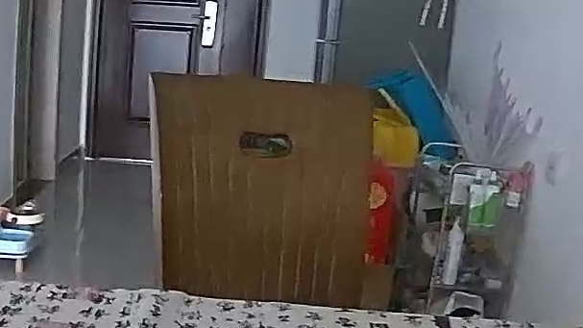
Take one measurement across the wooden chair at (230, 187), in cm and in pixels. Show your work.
True size ~ 36.8 cm
Opposite edges: (154, 183), (369, 195)
Size in the image = sqrt((369 - 154)**2 + (195 - 183)**2) = 215 px
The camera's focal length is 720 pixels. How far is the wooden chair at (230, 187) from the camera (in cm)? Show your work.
Distance = focal length * true size / size in the image = 720 * 36.8 / 215 = 123.2 cm
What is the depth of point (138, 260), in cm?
288.8
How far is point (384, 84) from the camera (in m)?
2.73
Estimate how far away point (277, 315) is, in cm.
65.5
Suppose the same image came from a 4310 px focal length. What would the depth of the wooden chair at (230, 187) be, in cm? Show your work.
Distance = focal length * true size / size in the image = 4310 * 36.8 / 215 = 737.7 cm
